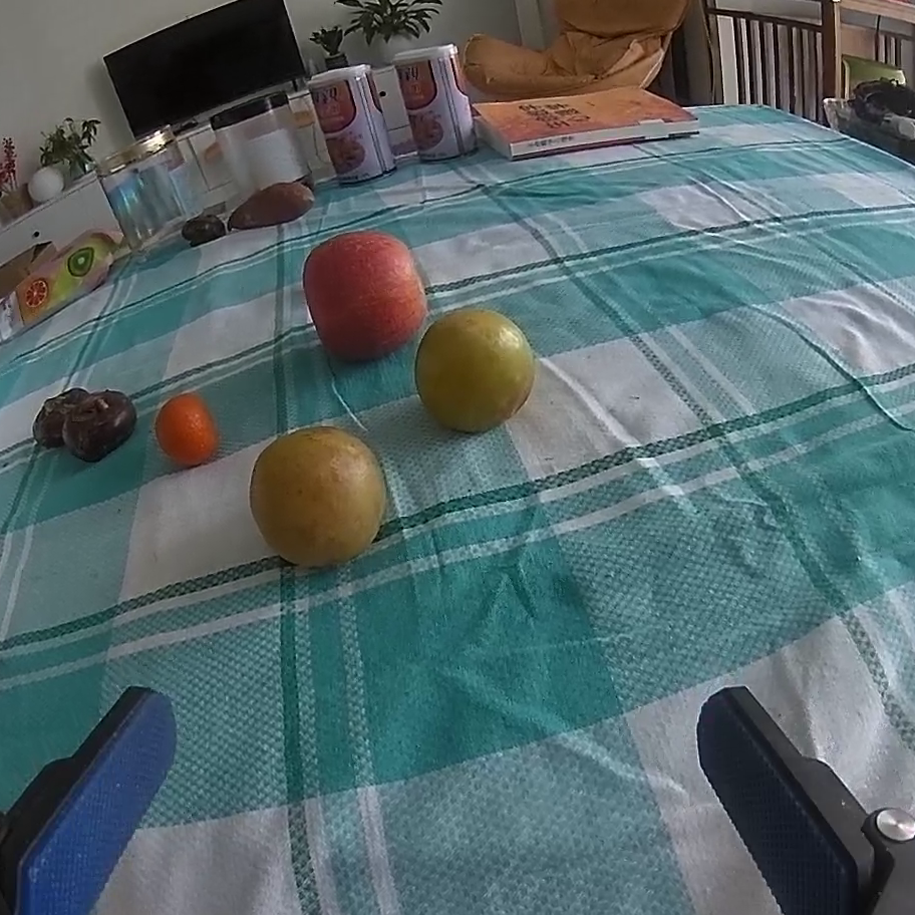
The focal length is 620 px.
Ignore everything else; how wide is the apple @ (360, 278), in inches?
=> Around 2.2 inches, I'd say.
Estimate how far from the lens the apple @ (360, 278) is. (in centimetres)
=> 27.4 centimetres or so.
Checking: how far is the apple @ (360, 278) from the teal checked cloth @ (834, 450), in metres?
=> Roughly 0.222 metres in a straight line.
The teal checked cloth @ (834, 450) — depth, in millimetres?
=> About 209 millimetres from the camera.
